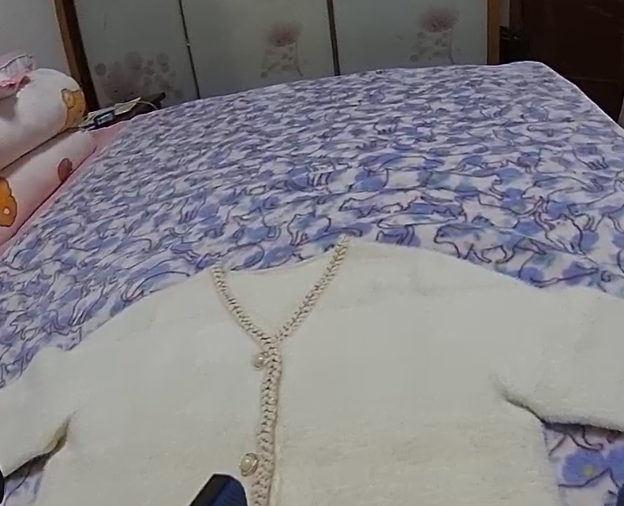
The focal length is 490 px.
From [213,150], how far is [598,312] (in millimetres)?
1006

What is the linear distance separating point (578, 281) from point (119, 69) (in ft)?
8.25

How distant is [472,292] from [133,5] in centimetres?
236.5

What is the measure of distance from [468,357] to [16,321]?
773 millimetres

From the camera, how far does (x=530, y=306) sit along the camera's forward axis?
0.50m

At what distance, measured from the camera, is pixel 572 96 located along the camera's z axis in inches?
42.78

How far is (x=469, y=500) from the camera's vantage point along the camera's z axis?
34.1cm

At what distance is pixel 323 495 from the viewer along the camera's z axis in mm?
378

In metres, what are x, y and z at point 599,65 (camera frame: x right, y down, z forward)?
(1.633, -1.241, 2.426)

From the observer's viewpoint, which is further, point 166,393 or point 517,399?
point 166,393

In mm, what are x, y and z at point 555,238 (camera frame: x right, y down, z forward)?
(338, -29, 621)

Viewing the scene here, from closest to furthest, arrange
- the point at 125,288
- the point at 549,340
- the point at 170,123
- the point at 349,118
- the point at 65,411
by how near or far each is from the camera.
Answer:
the point at 549,340 → the point at 65,411 → the point at 125,288 → the point at 349,118 → the point at 170,123

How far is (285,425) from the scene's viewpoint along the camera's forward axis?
17.79 inches

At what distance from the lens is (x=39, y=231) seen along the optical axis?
41.01 inches

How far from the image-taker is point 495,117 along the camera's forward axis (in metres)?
1.03

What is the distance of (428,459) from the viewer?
1.263 ft

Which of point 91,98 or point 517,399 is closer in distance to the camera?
point 517,399

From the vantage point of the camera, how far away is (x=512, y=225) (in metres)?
0.67

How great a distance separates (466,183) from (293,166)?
1.179 feet

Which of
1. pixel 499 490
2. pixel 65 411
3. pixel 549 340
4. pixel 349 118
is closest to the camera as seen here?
pixel 499 490

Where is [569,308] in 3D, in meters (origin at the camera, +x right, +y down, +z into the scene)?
(0.281, 0.055, 0.477)

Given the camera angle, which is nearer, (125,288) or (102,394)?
(102,394)

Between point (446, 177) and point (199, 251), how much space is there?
1.406ft
